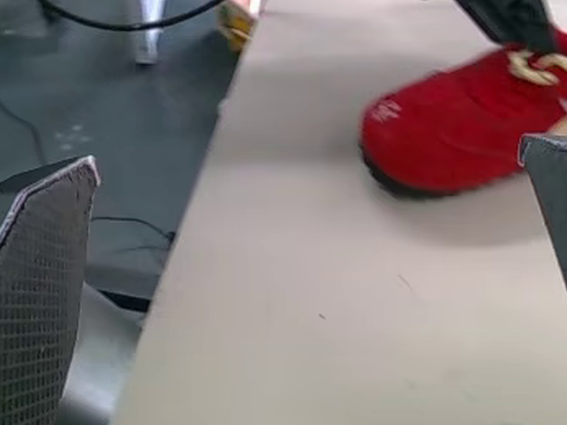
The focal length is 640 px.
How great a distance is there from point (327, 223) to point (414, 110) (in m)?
0.074

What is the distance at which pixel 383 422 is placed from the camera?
27.3 cm

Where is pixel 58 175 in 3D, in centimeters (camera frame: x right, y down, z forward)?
(-3.2, -0.5, 8.9)

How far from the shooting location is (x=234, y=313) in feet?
0.990

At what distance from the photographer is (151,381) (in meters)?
0.282

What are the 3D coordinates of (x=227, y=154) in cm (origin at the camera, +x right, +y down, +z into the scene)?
(-3.2, -3.3, 36.1)

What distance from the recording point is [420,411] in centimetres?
27.6

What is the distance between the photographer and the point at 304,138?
369 millimetres

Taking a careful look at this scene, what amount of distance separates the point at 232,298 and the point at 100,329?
7.68 inches

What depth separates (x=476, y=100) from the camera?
330mm

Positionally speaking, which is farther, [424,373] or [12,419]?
[424,373]

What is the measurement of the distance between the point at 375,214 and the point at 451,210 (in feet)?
0.135

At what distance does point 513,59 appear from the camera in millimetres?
329

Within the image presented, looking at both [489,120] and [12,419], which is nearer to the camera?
[12,419]

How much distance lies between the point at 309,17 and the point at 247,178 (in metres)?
0.154

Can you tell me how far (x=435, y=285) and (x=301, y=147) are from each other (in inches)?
4.26

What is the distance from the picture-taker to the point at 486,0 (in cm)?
33.4

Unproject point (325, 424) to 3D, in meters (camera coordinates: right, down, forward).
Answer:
(0.017, 0.086, 0.272)

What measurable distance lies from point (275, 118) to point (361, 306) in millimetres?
131

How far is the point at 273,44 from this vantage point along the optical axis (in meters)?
0.420
